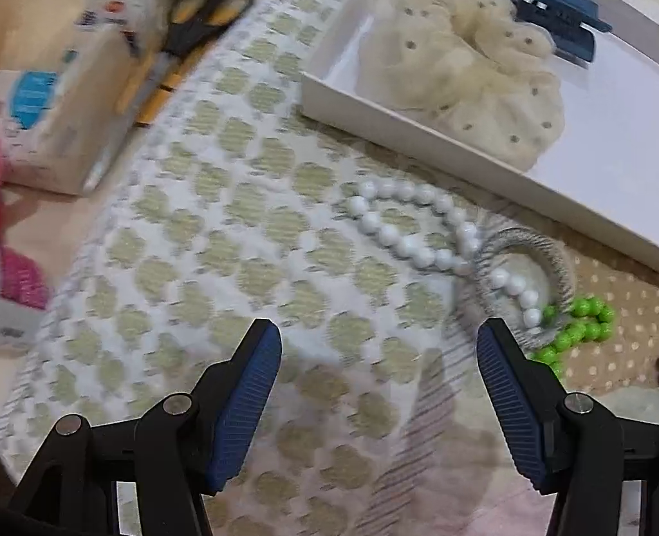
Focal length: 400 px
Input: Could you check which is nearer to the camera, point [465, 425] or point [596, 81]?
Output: point [465, 425]
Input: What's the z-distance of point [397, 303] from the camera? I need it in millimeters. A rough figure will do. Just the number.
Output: 171
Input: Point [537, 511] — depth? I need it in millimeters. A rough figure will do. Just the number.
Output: 147
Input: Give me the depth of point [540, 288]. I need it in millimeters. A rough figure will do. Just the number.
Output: 174
